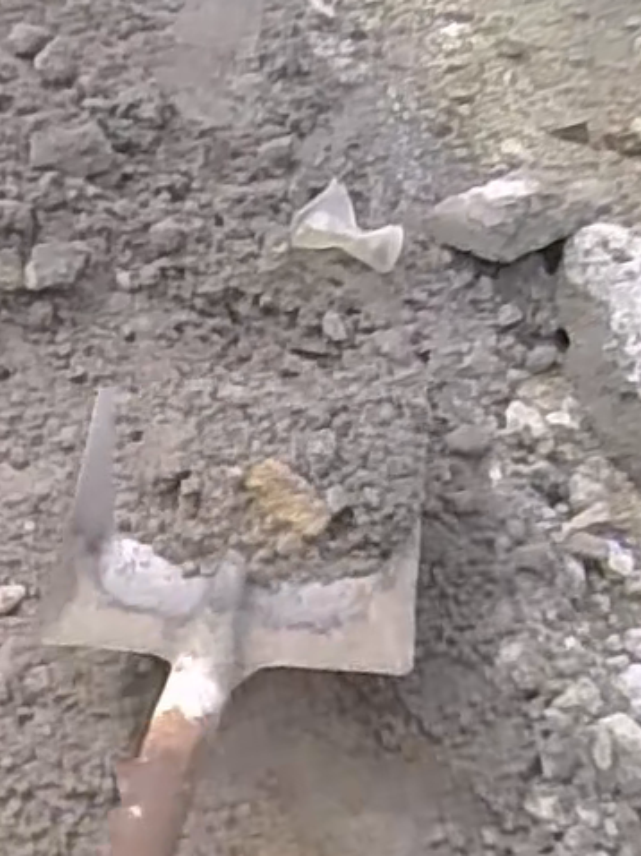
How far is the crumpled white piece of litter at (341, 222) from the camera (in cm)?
94.8
